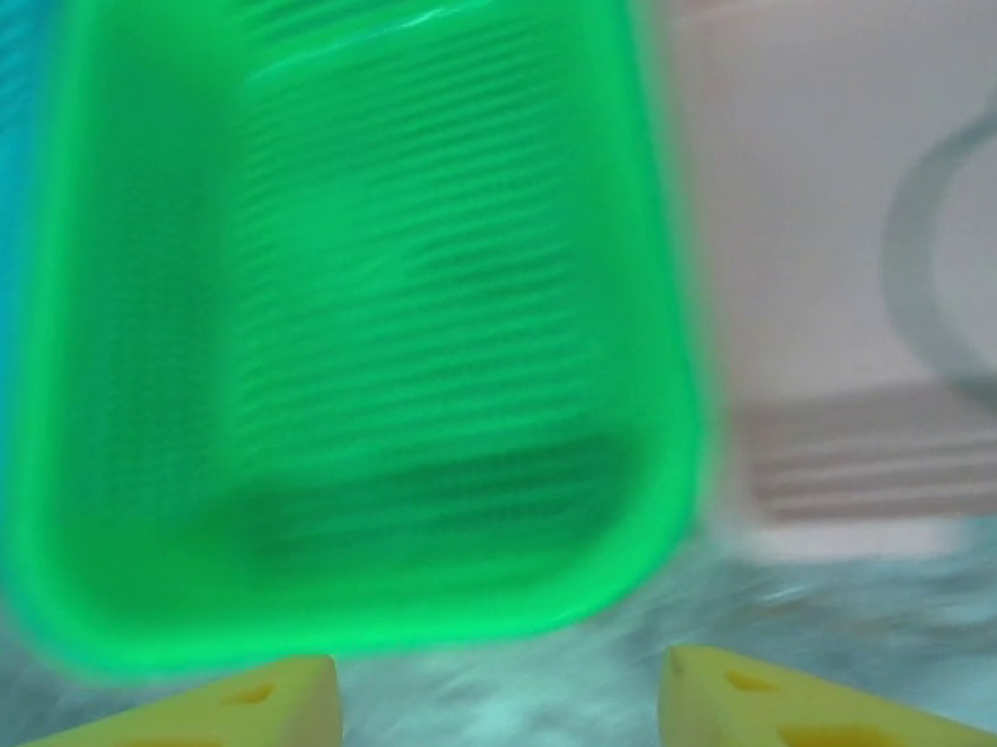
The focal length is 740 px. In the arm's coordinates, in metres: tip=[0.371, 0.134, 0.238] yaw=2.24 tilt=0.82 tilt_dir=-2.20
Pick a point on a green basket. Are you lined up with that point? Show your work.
Green basket: at (364, 386)
Where the gripper would land if lowered vertically: (654, 667)
Offset right in the image ≈ -0.127 m
Offset up in the image ≈ 0.133 m
Image right, in the arm's axes = (cos(yaw), sin(yaw)) = (cos(2.24), sin(2.24)) = (-0.620, 0.784)
Image up, in the arm's axes = (-sin(yaw), cos(yaw)) = (-0.784, -0.620)
Move = offset right · image right + offset up · image up = -0.127 · (-0.620, 0.784) + 0.133 · (-0.784, -0.620) = (-0.026, -0.182) m
Goal = tip + move = (0.371, 0.134) + (-0.026, -0.182) = (0.345, -0.048) m
Length of the move = √((-0.026)² + (-0.182)²) = 0.184 m
Lined up (within 0.02 m)? 0.184 ≥ 0.02, so no
